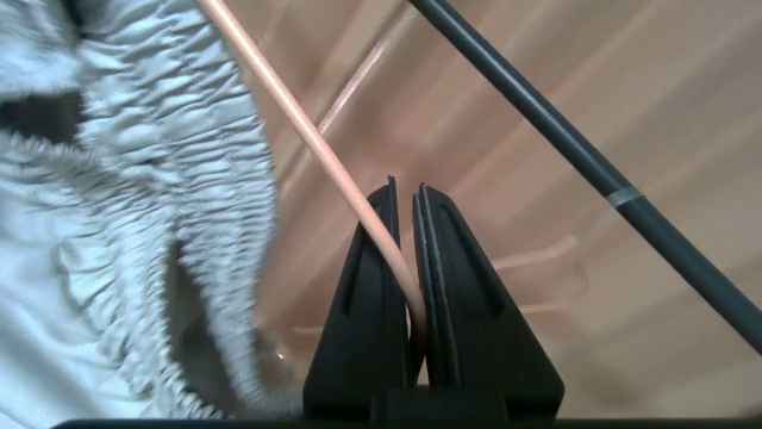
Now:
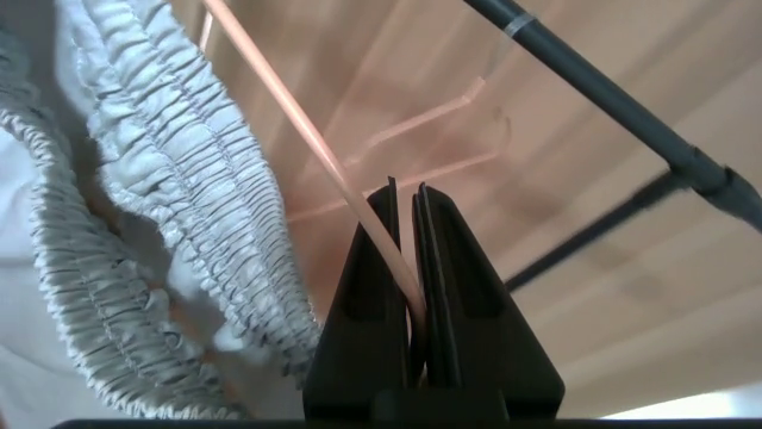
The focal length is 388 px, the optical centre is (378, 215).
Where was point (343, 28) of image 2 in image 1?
[439, 158]
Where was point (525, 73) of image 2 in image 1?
[618, 241]
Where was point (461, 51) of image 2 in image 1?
[551, 205]
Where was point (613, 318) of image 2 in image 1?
out of view
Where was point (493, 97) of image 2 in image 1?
[578, 257]
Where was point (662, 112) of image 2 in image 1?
out of view
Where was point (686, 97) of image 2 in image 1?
out of view
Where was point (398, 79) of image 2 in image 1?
[480, 215]
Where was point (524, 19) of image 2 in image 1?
[636, 195]
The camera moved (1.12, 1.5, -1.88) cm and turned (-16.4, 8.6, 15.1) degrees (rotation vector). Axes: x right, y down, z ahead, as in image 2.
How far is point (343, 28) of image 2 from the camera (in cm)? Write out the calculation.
In image 1: (439, 158)
Lens distortion: small
Without the rotation = (439, 158) rotated by (16.4, -8.6, -15.1) degrees = (350, 31)
Shift in x = 350 − 343 = 7 px, too small to triangulate
Depth ≈ 60.2 cm
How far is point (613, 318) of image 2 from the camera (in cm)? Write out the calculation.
In image 1: out of view, so can't triangulate
Depth ≈ 79.8 cm
